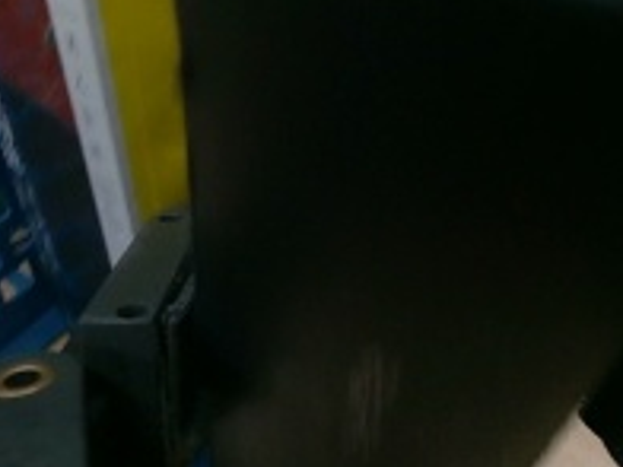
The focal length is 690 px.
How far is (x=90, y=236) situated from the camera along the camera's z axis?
0.22 metres

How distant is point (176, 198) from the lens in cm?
19.8

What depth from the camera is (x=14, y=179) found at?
0.20m

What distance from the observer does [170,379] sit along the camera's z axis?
7.4 cm

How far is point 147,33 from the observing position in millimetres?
159

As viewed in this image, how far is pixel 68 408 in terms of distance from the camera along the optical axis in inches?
2.47

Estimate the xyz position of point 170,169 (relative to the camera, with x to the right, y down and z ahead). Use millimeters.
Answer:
(-39, -18, 190)

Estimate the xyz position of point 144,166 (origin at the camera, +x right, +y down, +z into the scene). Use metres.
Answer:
(-0.044, -0.018, 0.182)

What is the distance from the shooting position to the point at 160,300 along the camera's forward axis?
0.07 m

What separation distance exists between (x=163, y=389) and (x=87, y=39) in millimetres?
103

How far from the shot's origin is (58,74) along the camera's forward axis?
0.18 meters

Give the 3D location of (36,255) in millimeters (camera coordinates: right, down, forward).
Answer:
(-96, 7, 244)

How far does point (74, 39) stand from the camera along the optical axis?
153mm
